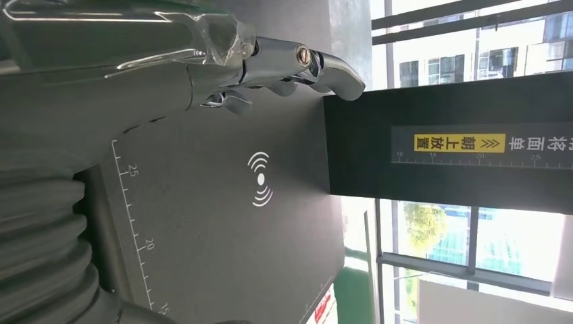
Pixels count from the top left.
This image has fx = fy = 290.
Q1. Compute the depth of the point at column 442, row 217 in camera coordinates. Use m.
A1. 3.21 meters

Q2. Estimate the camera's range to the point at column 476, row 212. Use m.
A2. 2.97 meters

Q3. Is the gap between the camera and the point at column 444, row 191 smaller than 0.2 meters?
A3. no

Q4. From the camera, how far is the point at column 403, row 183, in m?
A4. 0.39 meters

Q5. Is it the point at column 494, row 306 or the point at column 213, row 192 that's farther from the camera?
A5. the point at column 494, row 306

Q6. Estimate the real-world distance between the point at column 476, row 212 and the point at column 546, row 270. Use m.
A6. 0.75 meters

